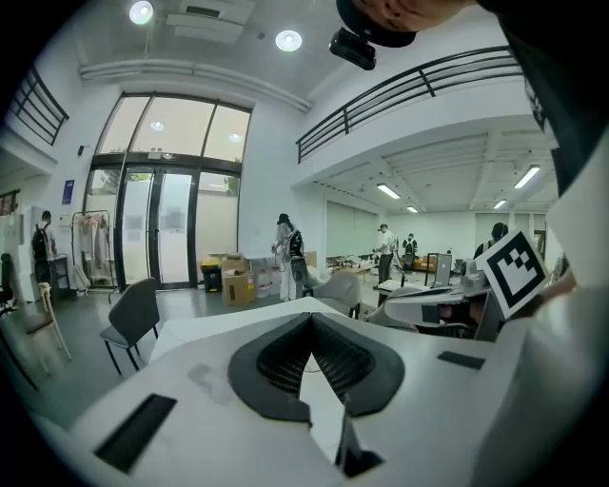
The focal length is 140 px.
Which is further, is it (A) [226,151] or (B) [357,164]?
(A) [226,151]

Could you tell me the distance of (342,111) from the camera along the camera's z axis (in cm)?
218.0

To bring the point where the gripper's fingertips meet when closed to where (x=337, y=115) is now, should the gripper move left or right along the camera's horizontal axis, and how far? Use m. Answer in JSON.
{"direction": "right", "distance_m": 0.584}

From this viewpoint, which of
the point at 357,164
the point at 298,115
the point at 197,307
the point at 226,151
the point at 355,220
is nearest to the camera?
the point at 197,307

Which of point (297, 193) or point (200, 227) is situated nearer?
point (200, 227)

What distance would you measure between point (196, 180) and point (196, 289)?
6.957ft

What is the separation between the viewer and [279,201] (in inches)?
124.69

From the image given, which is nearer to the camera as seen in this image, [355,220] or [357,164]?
[357,164]

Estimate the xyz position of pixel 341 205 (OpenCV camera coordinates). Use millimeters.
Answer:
(1078, -1208, 4506)

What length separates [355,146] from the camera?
1.872 metres

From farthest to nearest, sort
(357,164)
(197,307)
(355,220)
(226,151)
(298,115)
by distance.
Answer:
(355,220)
(298,115)
(226,151)
(357,164)
(197,307)

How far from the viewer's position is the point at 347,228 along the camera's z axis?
4.747 metres

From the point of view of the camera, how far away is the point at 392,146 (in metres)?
1.536

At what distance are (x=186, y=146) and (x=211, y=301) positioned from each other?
2.974 metres

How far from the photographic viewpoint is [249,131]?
2.612 meters

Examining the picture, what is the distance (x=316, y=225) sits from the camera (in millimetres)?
3857

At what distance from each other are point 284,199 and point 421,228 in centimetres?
552.1

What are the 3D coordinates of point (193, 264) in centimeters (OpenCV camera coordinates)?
(-218.3, 41.6, 232.5)

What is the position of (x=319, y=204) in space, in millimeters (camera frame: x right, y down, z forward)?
(317, -1056, 3877)

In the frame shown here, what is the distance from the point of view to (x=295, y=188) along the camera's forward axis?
3.393 m

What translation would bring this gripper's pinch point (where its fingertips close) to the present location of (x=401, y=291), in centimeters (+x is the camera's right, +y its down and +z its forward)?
(59.2, 25.8, 69.8)

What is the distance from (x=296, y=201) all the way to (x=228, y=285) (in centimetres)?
240.9

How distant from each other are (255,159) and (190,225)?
1900mm

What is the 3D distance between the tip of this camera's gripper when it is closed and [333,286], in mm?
1227

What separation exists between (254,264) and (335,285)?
1.650 m

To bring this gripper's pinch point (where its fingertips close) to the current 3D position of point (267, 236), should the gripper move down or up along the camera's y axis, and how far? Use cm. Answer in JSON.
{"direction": "up", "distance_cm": 20.3}

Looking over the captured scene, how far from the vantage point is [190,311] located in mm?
1598
